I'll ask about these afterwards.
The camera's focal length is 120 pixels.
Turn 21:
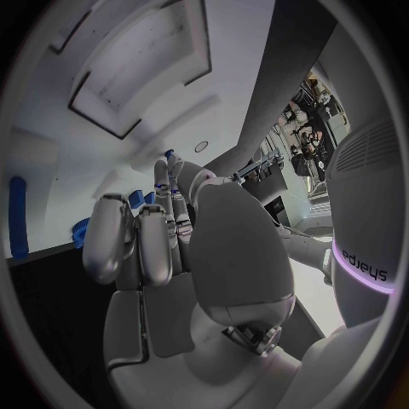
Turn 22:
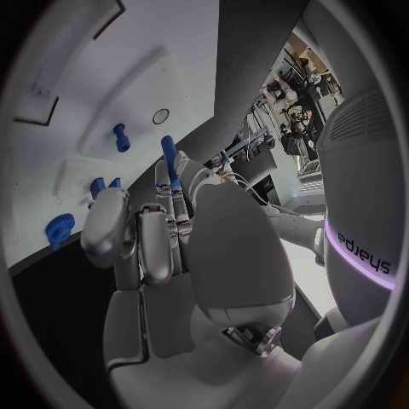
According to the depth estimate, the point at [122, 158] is 13.6cm from the camera.
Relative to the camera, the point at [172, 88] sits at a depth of 9.6cm.
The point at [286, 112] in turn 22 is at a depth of 170.7cm.
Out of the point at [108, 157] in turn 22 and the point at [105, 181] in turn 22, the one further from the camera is the point at [105, 181] in turn 22.
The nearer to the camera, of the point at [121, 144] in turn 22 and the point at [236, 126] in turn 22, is the point at [121, 144] in turn 22.
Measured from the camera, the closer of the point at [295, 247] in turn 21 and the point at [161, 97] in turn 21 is the point at [161, 97] in turn 21.
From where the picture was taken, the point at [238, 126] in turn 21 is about 17.6cm away.
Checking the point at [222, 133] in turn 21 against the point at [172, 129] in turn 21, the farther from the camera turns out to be the point at [222, 133] in turn 21.
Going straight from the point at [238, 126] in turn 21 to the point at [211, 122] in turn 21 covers 7.6cm.
